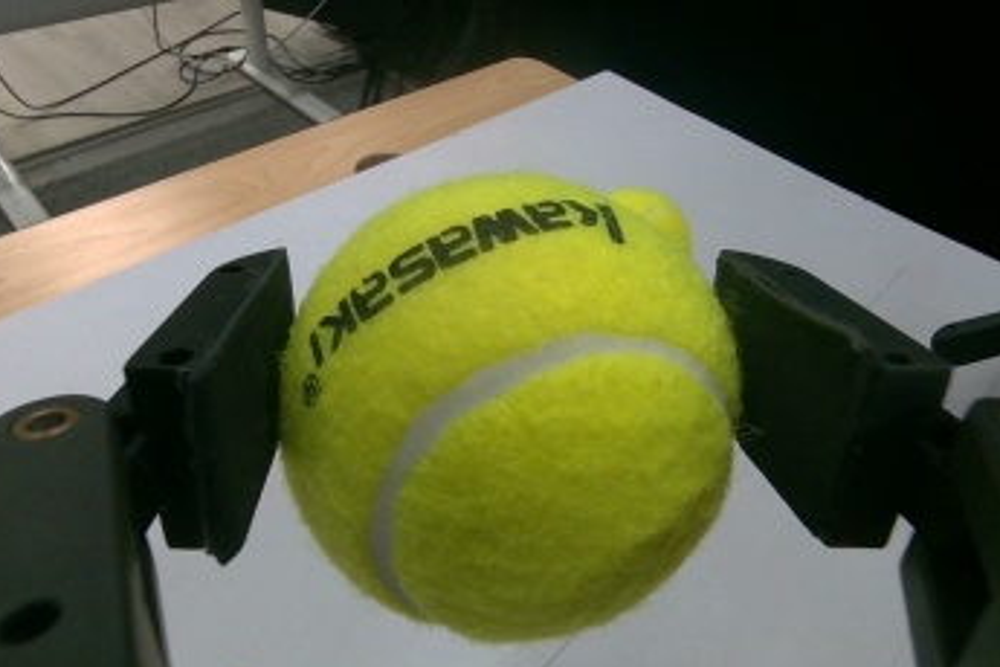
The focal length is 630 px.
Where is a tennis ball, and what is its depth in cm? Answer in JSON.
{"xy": [508, 369], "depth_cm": 5.9}
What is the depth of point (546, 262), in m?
0.063
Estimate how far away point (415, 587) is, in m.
0.069
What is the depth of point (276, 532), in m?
0.258
